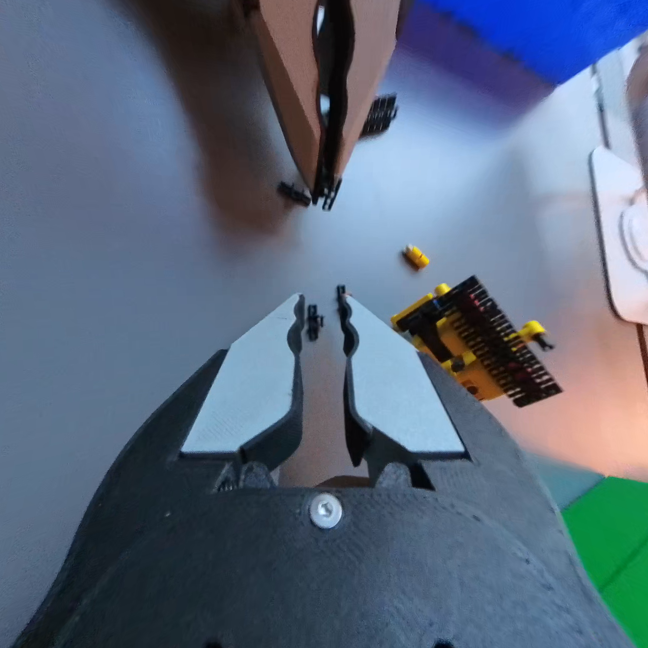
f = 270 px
distance from camera to point (x=372, y=215) (inches): 7.6
closer to camera (point (x=435, y=53) vs point (x=592, y=548)): point (x=592, y=548)
camera depth of point (x=214, y=567) (inches): 1.7
camera-to-point (x=368, y=403) distance (inches): 3.0
point (x=510, y=314) z distance from camera (inches): 9.5
